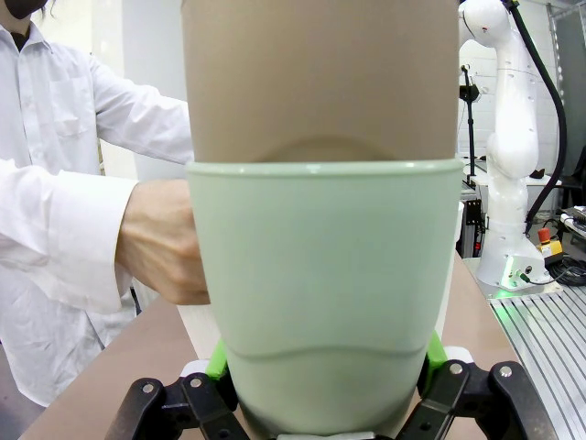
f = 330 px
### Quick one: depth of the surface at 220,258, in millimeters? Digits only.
75

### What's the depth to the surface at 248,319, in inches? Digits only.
3.0

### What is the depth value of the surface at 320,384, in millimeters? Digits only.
79

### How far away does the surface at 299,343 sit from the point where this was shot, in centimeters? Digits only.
7.5

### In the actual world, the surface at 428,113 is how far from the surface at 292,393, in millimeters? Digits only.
76

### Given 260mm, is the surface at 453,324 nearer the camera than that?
No.

